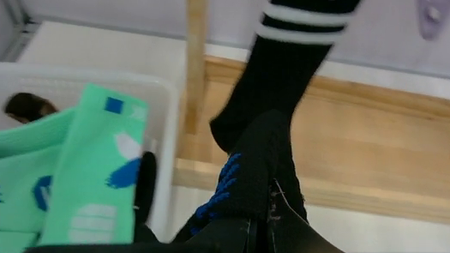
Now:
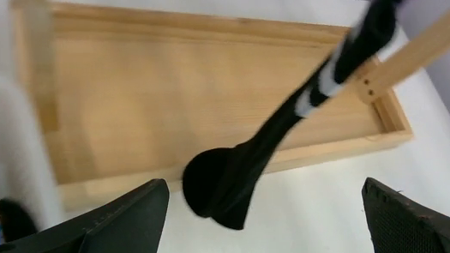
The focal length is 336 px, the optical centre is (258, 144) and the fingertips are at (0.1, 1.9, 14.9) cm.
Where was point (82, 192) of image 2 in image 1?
[192, 167]
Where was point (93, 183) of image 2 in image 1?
[202, 164]
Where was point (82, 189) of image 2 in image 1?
[192, 165]
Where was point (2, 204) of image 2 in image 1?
[147, 153]
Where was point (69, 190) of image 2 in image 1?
[183, 163]
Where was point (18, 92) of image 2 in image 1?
[175, 92]
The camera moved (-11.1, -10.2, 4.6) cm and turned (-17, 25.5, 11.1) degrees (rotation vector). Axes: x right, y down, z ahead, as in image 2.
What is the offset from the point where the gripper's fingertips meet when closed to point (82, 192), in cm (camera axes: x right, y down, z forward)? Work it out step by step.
Match in image 1: (192, 167)
Lens distortion: small
Without the rotation = (192, 167) rotated by (17, -25.5, -11.1) degrees = (1, 91)
Shift in y = 91 - 192 = -101 px
Pixels from centre = 91 - 144 = -53 px
Depth = (focal length · move down - pixels from centre · move ahead) / shift = (336 · (-10.2) - (-53) · 4.6) / (-101) = (-3427.2 - (-243.8)) / (-101) = -3183.4 / (-101) = 31.5 cm
Right of the camera ≈ -16.7 cm
Down from the camera ≈ 4.6 cm
From the fingertips = (right, down, depth) - fingertips = (-16.7, 4.6, 31.5) - (0.1, 1.9, 14.9) = (-16.8, 2.7, 16.6) cm
Between the fingers? no
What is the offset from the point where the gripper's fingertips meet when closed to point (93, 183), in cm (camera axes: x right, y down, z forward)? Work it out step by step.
Match in image 1: (202, 164)
Lens distortion: small
Without the rotation = (202, 164) rotated by (17, -25.5, -11.1) degrees = (15, 85)
Shift in y = 85 - 183 = -98 px
Pixels from centre = 85 - 144 = -59 px
Depth = (focal length · move down - pixels from centre · move ahead) / shift = (336 · (-10.2) - (-59) · 4.6) / (-98) = (-3427.2 - (-271.4)) / (-98) = -3155.8 / (-98) = 32.2 cm
Right of the camera ≈ -16.0 cm
Down from the camera ≈ 3.8 cm
From the fingertips = (right, down, depth) - fingertips = (-16.0, 3.8, 32.2) - (0.1, 1.9, 14.9) = (-16.1, 1.9, 17.3) cm
Between the fingers? no
